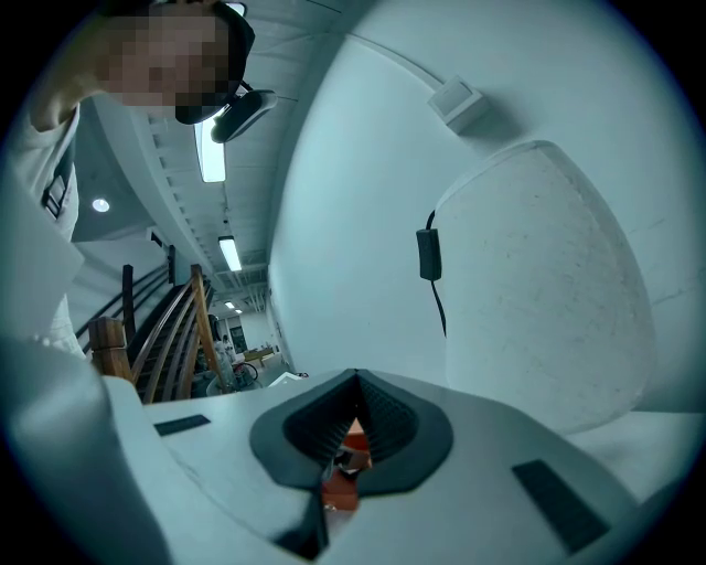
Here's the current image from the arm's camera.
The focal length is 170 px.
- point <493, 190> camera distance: 0.077m.
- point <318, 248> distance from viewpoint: 0.812m.
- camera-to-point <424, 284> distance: 0.367m.
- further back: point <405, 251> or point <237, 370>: Point <237, 370>.
